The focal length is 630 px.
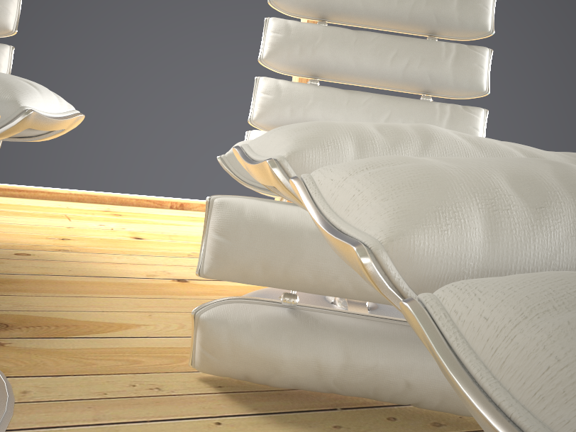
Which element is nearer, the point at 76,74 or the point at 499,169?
the point at 499,169

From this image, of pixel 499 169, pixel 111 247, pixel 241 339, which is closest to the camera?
pixel 499 169

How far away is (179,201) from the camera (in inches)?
101

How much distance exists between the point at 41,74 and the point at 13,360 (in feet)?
5.15

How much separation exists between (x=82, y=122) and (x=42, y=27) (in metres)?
0.37

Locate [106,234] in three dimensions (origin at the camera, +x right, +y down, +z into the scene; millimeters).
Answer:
(-557, 57, 1918)

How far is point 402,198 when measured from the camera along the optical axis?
31 cm

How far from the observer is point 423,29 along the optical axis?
1.58 meters

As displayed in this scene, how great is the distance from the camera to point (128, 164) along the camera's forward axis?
8.07 feet

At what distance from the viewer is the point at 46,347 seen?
1.03 m

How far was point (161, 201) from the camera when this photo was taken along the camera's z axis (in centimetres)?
252

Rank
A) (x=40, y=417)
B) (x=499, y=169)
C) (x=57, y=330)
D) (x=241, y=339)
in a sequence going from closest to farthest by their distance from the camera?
(x=499, y=169) < (x=40, y=417) < (x=241, y=339) < (x=57, y=330)

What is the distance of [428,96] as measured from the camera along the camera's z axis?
155 cm

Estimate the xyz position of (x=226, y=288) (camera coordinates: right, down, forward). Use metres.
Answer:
(-0.15, 0.18, 1.54)

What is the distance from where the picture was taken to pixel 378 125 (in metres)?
0.50

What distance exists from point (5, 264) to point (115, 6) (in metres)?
1.25

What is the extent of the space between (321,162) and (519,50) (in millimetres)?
3014

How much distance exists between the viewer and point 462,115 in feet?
4.86

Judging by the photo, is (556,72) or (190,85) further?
(556,72)

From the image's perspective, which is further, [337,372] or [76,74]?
[76,74]

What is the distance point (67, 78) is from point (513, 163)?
7.25ft

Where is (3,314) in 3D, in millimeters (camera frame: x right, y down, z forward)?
(-522, 181, 1147)

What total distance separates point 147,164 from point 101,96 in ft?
1.04
